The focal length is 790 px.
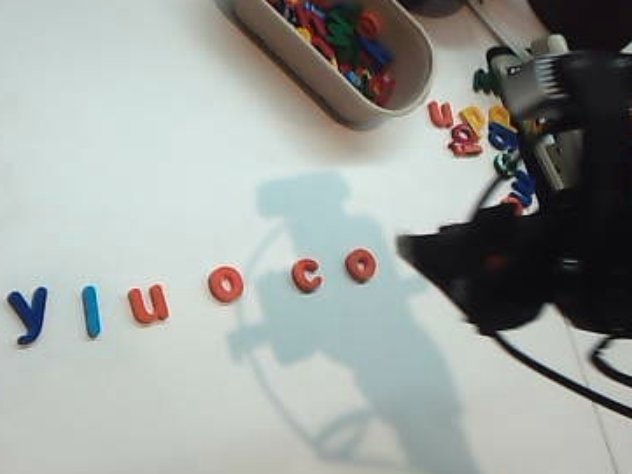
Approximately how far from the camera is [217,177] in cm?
58.1

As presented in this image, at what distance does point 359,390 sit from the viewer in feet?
1.892

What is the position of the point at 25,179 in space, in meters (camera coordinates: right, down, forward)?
(-0.186, -0.037, 0.505)

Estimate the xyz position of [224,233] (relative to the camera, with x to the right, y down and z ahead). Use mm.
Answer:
(-65, -2, 567)

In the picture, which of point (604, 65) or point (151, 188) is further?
point (151, 188)

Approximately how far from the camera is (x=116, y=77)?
0.567 metres

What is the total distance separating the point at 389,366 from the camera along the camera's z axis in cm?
59.9

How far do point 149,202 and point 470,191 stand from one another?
30.4 cm

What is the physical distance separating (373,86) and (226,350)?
0.875ft

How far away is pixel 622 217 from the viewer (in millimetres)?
353

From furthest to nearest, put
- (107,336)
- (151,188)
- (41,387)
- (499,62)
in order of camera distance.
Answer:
1. (499,62)
2. (151,188)
3. (107,336)
4. (41,387)

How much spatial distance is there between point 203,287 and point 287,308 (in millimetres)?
66

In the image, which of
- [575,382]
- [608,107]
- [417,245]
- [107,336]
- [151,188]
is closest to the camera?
[608,107]

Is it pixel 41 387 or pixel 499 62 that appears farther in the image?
pixel 499 62

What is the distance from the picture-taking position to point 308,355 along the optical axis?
0.566 meters

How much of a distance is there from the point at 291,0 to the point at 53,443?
1.311 ft

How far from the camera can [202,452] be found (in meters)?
0.499

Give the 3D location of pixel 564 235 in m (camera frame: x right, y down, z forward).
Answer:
(0.113, -0.001, 0.365)

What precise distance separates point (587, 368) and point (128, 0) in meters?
0.492

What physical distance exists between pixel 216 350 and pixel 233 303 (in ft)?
0.123

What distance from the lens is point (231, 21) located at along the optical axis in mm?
643

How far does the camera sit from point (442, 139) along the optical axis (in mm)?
721

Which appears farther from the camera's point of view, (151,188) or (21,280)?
(151,188)
